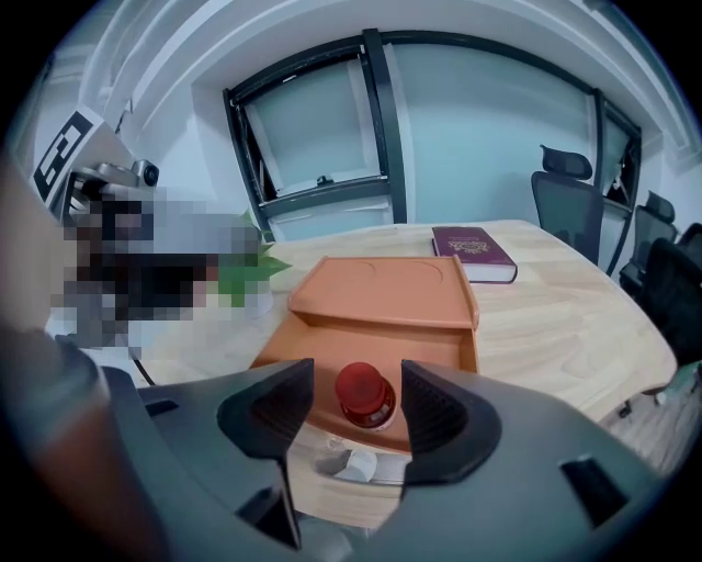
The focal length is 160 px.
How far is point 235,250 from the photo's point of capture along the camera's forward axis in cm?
8.8

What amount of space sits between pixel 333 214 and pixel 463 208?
2.707 feet

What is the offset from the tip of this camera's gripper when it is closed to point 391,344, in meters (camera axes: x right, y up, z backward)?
(0.060, -0.036, -0.113)

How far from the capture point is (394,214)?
0.887m

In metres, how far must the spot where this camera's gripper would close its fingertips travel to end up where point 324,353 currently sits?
0.135

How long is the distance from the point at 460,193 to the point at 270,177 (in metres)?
1.276

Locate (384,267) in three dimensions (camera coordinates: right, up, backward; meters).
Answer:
(0.051, 0.020, -0.270)

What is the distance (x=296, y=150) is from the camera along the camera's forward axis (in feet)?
3.016

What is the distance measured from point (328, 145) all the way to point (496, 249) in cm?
109.0

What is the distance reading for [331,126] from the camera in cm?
80.5

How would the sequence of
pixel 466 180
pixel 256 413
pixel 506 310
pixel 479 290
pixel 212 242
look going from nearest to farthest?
pixel 256 413
pixel 212 242
pixel 506 310
pixel 479 290
pixel 466 180

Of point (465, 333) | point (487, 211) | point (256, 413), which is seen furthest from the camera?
point (487, 211)

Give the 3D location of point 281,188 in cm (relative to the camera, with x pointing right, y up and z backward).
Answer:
(-53.5, 68.2, -109.3)

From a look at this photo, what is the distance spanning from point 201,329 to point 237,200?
87.1 cm

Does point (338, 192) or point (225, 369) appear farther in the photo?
point (338, 192)

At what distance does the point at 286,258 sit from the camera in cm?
58.4

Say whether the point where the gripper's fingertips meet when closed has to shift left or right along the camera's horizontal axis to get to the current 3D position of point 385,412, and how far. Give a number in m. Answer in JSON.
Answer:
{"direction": "right", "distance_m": 0.030}

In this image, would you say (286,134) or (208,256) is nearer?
(208,256)

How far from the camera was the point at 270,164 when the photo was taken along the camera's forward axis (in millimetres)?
967

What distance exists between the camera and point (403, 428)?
0.131 metres

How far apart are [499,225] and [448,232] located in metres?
0.347

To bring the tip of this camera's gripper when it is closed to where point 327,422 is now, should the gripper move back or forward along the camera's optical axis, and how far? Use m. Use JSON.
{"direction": "forward", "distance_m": 0.045}

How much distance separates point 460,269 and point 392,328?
129mm

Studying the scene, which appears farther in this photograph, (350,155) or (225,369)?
(350,155)

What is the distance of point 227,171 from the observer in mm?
743

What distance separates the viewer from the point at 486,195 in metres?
0.799

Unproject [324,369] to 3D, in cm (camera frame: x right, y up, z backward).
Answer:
(-3.9, -12.1, -20.6)
